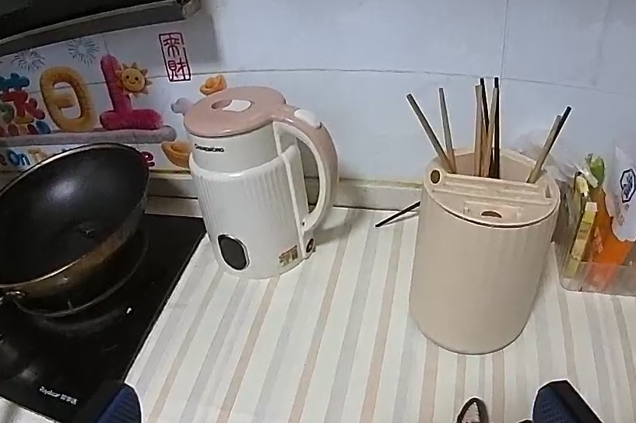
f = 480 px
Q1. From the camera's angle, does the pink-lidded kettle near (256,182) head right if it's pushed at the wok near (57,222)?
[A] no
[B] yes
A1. A

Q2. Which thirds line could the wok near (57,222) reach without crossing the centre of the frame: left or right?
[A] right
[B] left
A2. B

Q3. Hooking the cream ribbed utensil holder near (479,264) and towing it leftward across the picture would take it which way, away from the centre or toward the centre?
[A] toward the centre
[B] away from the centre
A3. A

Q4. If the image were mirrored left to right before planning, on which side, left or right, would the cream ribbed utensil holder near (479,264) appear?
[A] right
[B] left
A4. B

